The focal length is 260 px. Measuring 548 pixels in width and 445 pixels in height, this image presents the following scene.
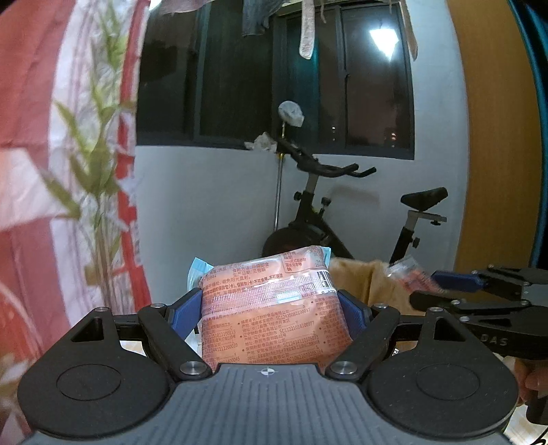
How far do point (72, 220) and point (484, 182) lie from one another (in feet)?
3.64

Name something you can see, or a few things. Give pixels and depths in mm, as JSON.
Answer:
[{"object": "orange bread pack", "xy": [274, 308], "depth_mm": 119}]

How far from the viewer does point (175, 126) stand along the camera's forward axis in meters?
1.21

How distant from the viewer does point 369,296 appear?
16.06 inches

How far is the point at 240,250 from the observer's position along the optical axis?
5.003 feet

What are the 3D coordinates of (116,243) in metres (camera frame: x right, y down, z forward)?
(-0.400, 0.032, 0.595)

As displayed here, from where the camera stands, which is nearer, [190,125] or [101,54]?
[101,54]

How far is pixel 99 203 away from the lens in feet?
1.66

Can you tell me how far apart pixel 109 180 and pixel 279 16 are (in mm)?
1988

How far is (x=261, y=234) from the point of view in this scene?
1.67m

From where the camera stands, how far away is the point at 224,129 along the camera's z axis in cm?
145.9

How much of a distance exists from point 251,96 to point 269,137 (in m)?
0.33

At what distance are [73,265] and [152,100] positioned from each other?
1.02 metres

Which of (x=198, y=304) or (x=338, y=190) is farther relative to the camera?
(x=338, y=190)

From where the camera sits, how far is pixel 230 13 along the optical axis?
1285 millimetres

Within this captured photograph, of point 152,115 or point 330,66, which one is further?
point 330,66

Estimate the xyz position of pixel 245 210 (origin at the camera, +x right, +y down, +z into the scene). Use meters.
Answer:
(-0.130, -0.123, 1.519)

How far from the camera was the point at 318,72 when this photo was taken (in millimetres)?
1610
